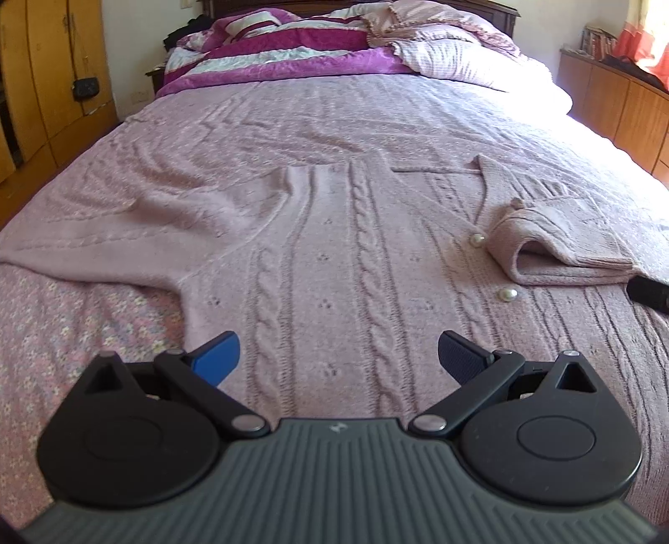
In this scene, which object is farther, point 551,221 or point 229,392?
point 551,221

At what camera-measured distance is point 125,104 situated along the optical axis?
6.264ft

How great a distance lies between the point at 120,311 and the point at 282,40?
157.4 centimetres

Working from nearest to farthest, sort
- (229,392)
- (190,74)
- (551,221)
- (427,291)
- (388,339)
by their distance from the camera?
(229,392)
(388,339)
(427,291)
(551,221)
(190,74)

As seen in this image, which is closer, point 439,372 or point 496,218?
point 439,372

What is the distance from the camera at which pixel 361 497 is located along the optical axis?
0.041 m

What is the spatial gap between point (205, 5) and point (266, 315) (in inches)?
91.08

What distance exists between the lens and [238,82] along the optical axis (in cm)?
102.1

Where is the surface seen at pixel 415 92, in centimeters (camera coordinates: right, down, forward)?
(21.9, -46.8, 78.5)

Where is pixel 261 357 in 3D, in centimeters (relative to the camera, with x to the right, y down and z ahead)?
(-4.7, 6.1, 17.8)

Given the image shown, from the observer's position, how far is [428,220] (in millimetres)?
285

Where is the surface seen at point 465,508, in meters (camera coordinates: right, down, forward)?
(0.021, 0.042, 0.036)

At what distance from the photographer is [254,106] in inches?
27.41

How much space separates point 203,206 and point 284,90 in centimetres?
69.7

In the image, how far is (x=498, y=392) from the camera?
0.233 ft

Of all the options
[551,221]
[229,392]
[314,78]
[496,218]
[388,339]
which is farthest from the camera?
[314,78]

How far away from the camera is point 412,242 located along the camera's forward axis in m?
0.261

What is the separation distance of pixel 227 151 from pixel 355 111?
0.947ft

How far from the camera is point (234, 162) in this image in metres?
0.409

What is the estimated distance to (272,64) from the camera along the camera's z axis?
1013 mm

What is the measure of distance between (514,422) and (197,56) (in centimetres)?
203.8

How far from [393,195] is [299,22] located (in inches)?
63.31

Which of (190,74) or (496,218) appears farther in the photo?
(190,74)
